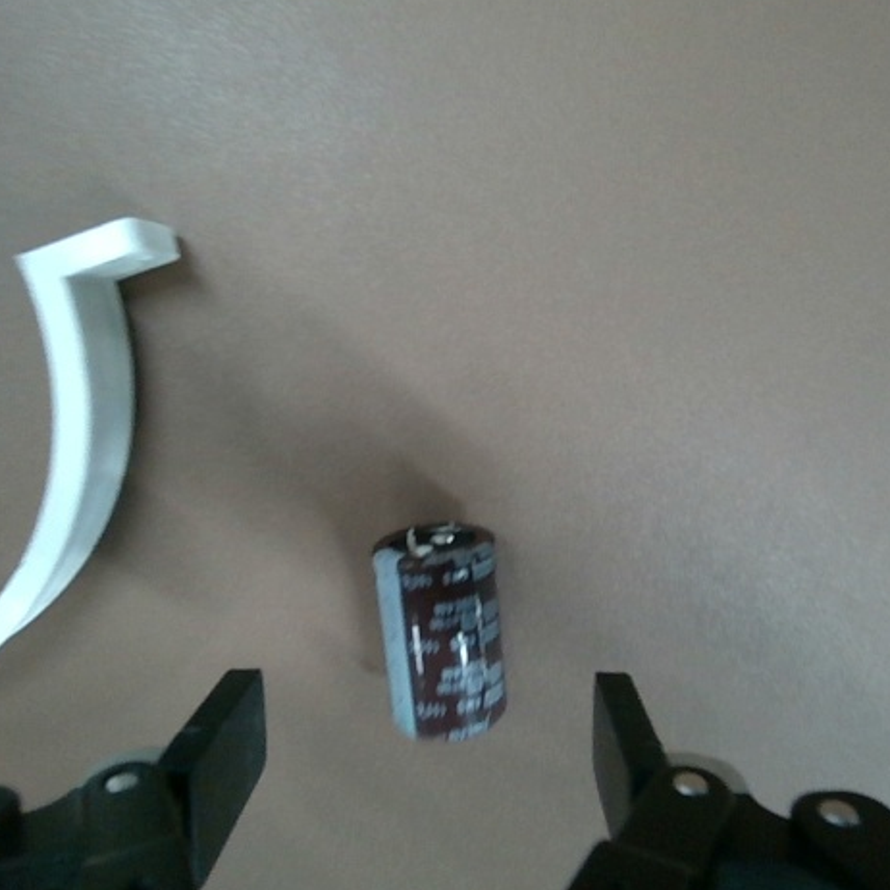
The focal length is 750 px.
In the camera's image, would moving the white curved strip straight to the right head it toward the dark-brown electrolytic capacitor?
yes
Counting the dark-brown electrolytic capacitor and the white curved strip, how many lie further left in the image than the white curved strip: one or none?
none
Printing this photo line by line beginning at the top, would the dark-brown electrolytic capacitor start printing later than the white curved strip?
yes
